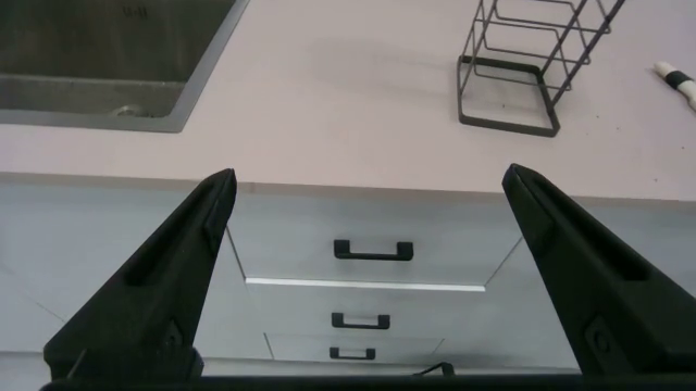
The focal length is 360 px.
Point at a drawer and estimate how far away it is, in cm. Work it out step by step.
Position in the image: (286, 227)
Opposite edges: (232, 235), (514, 243)
Apparent span = sqrt((514 - 232)^2 + (243 - 235)^2) = 282 px
Real span ≈ 35.1 cm
Distance = focal length * real span / apparent span = 360 * 35.1 / 282 = 44.8 cm
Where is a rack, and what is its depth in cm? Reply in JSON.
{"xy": [535, 71], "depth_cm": 50.5}
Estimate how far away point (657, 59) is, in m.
0.575
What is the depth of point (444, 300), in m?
0.572
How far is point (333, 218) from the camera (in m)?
0.405
